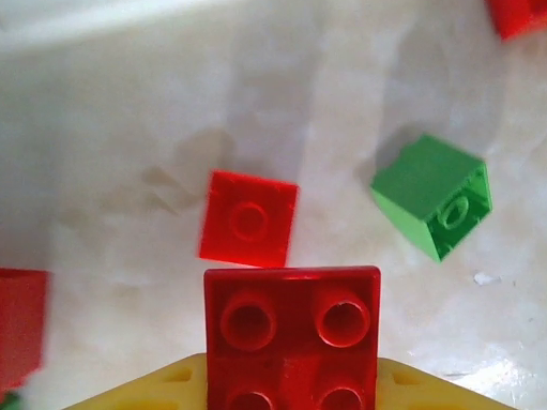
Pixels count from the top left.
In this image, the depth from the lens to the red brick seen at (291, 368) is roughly 77 mm.
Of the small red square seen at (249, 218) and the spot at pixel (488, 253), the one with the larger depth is the spot at pixel (488, 253).
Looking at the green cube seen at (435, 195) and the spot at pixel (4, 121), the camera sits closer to the green cube seen at (435, 195).
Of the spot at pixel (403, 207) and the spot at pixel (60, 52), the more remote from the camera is the spot at pixel (60, 52).
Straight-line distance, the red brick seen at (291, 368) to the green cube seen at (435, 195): 95 mm.
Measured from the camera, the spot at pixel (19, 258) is 168 mm away.
